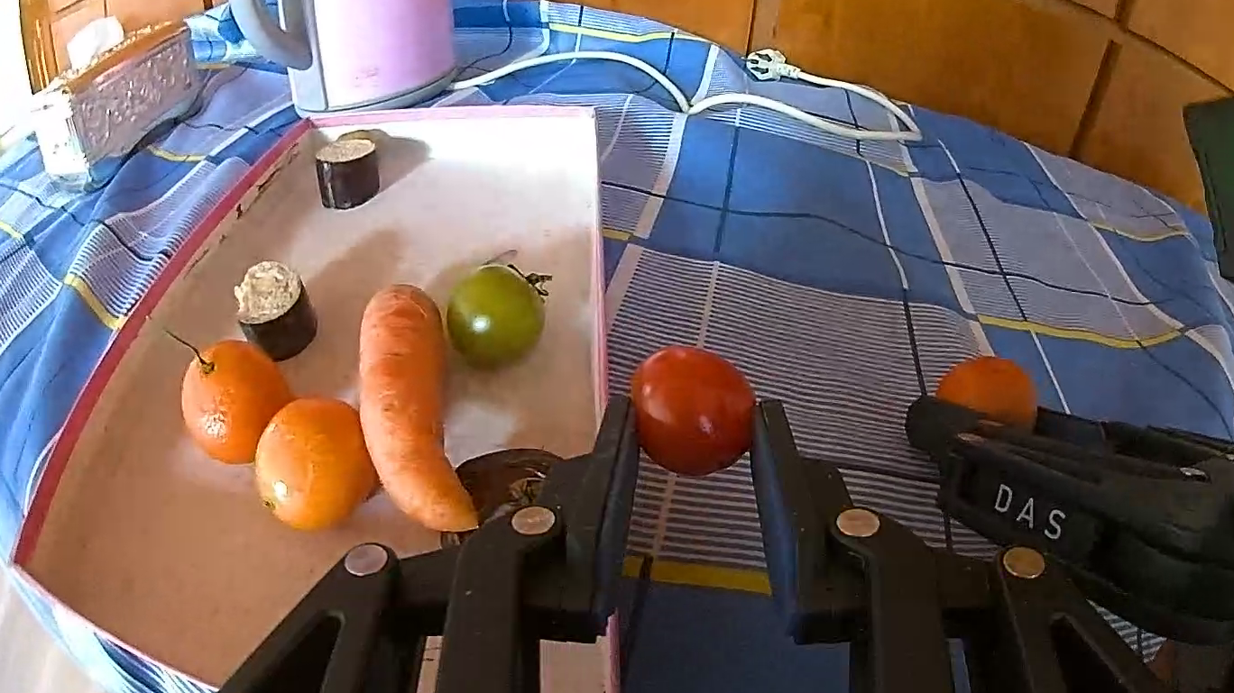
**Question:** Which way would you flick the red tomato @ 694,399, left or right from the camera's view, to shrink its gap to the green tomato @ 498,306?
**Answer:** left

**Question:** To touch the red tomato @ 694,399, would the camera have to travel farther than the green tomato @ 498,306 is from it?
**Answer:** no

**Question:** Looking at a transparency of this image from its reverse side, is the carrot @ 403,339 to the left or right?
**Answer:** right

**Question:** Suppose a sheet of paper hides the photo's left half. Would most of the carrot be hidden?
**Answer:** yes

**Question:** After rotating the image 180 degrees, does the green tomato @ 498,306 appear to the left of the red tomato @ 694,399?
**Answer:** no

